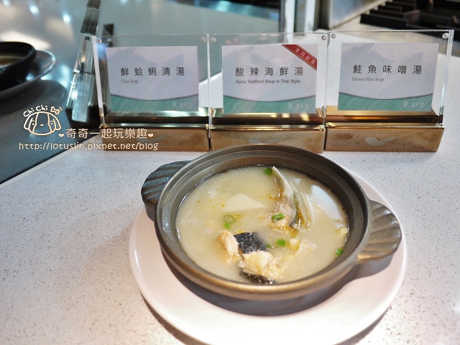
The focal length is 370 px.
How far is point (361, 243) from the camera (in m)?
0.27
